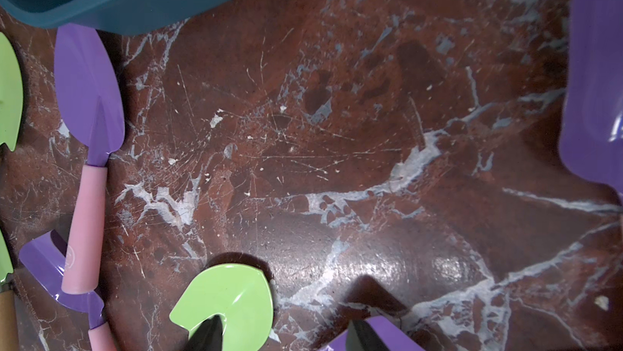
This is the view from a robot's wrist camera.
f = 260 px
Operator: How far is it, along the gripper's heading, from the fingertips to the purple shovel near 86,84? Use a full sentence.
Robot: Ignoring sideways offset, the purple shovel near 86,84 is ahead of the fingertips along the approach axis by 15.3 cm.
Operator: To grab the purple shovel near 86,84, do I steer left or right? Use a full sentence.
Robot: The side of the gripper that the purple shovel near 86,84 is on is the left.
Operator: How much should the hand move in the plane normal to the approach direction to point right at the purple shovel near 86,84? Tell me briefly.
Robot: Shift 15.9 cm to the left and 6.1 cm up.
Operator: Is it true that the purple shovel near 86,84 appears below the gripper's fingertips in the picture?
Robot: No.
